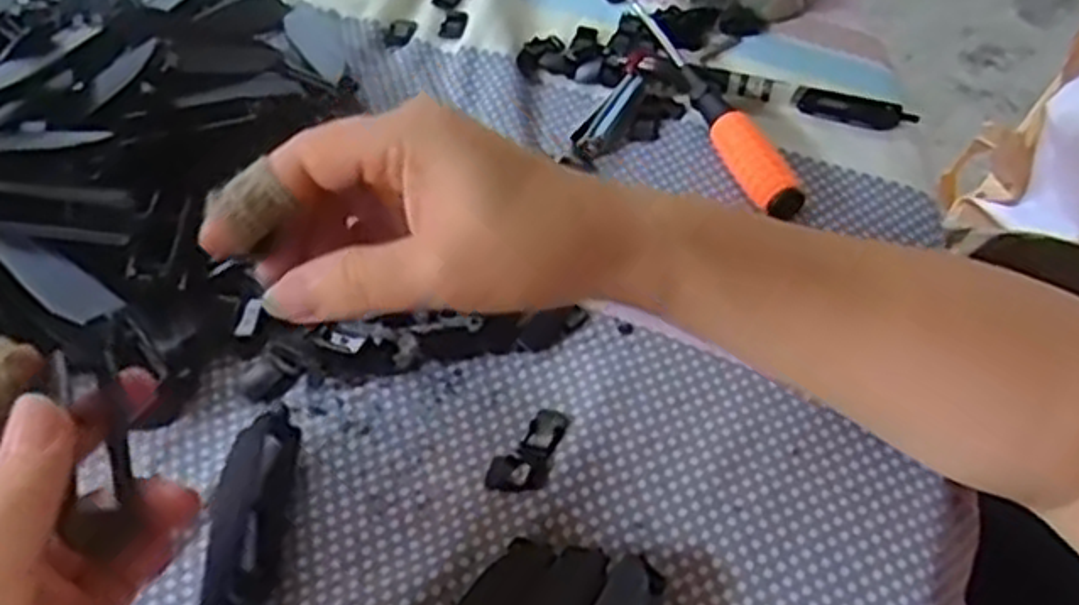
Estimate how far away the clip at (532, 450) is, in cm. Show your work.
Endpoints: (564, 413), (491, 491)
True size ≈ 3.8 cm
Size in pixels = sqrt((564 - 491)^2 + (491 - 413)^2) = 107 px
Focal length ≈ 1020 px
Depth = focal length * true size / size in pixels = 1020 * 3.8 / 107 = 36.2 cm
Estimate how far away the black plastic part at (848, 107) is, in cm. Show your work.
Endpoints: (793, 97), (917, 122)
True size ≈ 6.0 cm
Size in pixels = sqrt((917 - 793)^2 + (122 - 97)^2) = 126 px
Depth = focal length * true size / size in pixels = 1020 * 6.0 / 126 = 48.6 cm
